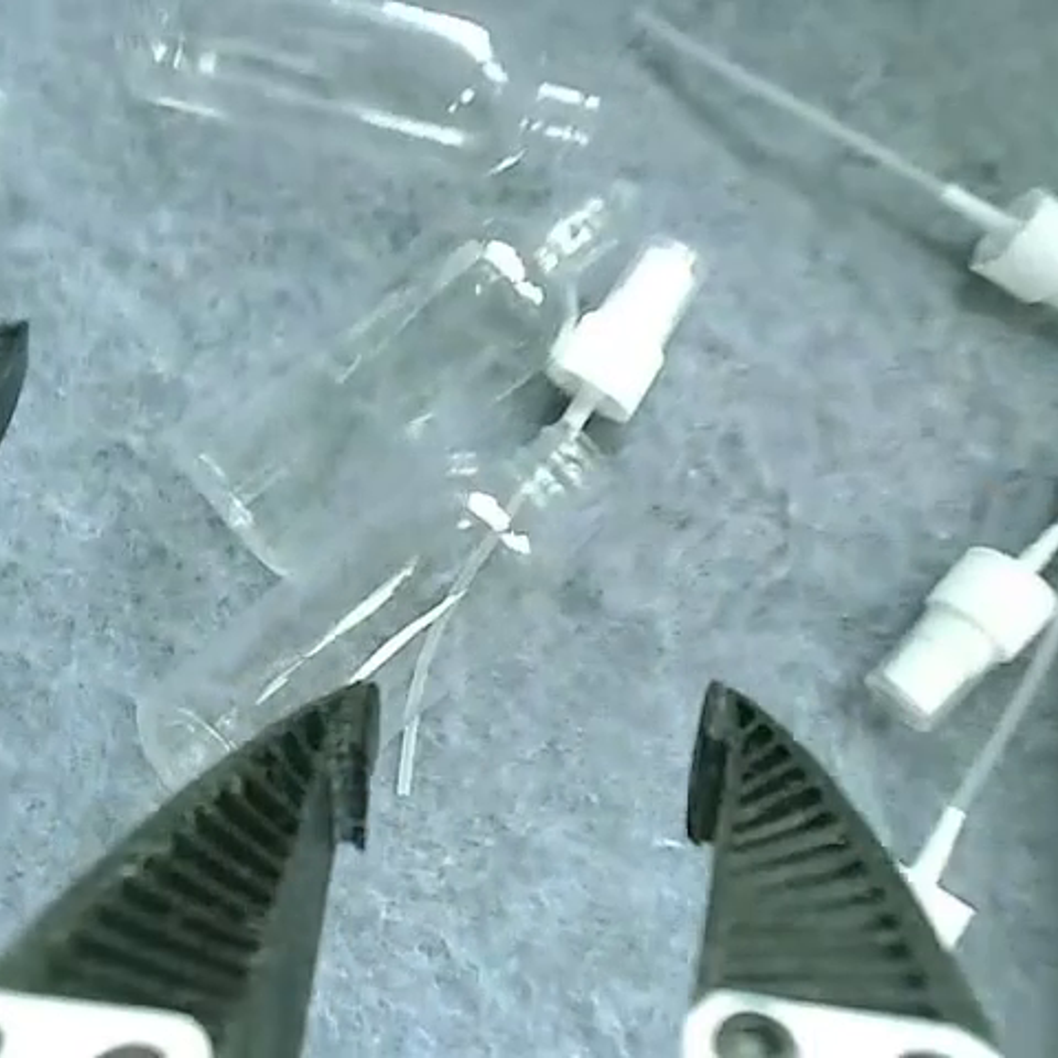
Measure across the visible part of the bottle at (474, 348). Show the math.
Real size ≈ 12.0 cm
Endpoints: (223, 520), (610, 255)
Size in the image = sqrt((610 - 223)^2 + (520 - 255)^2) = 469 px
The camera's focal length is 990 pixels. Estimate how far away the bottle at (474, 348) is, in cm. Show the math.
Depth = focal length * real size / size in the image = 990 * 12.0 / 469 = 25.3 cm
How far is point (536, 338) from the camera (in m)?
0.25
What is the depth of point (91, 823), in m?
0.23
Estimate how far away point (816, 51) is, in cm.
26.9
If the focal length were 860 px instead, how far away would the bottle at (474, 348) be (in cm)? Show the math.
Depth = focal length * real size / size in the image = 860 * 12.0 / 469 = 22.0 cm
